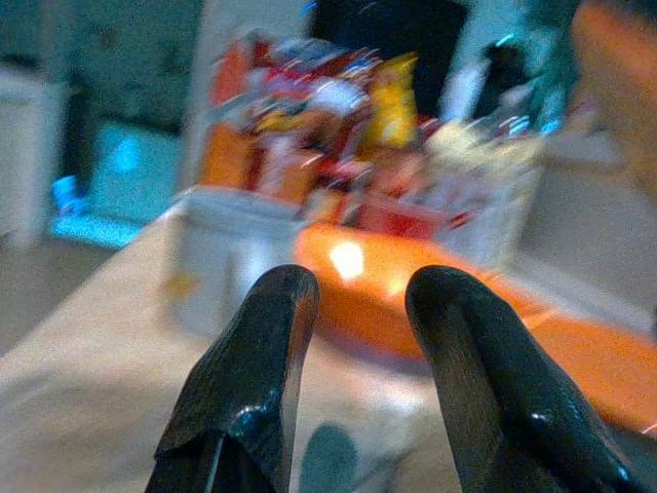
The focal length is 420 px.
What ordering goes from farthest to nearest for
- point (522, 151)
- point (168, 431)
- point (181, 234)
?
point (522, 151)
point (181, 234)
point (168, 431)

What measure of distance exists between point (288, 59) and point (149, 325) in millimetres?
451

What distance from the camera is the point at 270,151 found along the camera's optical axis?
1.930 ft

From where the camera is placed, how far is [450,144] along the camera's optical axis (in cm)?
61.6

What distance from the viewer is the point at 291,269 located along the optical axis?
0.095 meters

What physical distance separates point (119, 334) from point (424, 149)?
43.5 cm

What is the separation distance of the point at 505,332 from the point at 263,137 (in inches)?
21.98

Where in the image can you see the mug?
[223,257]

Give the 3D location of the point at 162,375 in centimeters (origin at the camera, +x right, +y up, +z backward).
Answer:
(-8.6, -6.6, -21.3)

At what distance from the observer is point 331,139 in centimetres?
59.7

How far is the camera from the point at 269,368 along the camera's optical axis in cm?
6.2

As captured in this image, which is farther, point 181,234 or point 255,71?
point 255,71

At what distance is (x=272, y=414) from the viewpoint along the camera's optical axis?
5.8 cm

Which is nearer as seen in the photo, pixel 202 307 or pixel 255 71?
pixel 202 307

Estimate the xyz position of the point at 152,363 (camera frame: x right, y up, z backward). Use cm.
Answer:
(-9.4, -6.2, -22.0)

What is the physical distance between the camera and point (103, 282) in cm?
28.1

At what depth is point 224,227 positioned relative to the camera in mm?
219
